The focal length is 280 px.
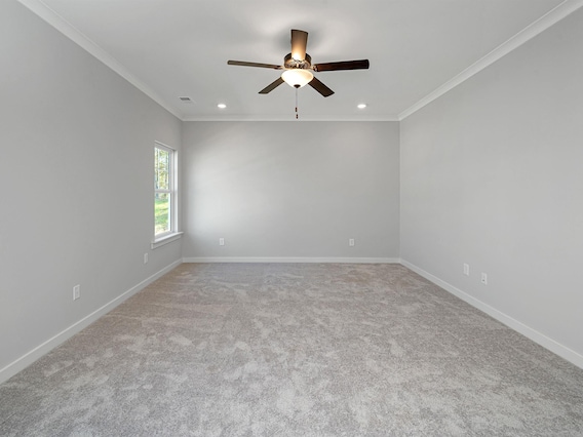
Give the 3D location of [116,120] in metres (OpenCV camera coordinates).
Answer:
(-1.87, -1.05, 2.97)

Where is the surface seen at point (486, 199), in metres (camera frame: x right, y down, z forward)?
(1.99, -0.20, 2.90)

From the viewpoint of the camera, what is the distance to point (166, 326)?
253 centimetres

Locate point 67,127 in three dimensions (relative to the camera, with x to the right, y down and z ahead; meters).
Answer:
(-1.85, -0.75, 2.28)

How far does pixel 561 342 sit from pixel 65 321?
3871mm

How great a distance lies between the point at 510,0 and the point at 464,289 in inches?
106

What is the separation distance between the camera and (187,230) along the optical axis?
499 cm

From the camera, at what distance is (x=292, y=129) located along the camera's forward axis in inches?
195

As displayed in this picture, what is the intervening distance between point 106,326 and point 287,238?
306cm

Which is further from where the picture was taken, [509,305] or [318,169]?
[318,169]

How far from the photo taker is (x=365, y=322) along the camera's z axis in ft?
8.64

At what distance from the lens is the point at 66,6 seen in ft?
6.64

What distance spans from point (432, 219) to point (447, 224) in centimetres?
36

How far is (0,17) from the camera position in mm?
1725

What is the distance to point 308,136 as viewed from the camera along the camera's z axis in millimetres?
4973

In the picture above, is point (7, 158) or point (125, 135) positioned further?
point (125, 135)

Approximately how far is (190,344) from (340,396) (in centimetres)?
124

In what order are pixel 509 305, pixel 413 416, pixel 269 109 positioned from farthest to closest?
pixel 269 109 > pixel 509 305 > pixel 413 416

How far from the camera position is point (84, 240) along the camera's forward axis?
250 cm

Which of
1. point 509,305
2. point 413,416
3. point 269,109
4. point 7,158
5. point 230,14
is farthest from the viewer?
point 269,109

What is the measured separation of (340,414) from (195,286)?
104 inches

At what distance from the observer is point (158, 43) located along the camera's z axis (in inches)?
100

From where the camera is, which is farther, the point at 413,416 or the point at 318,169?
the point at 318,169
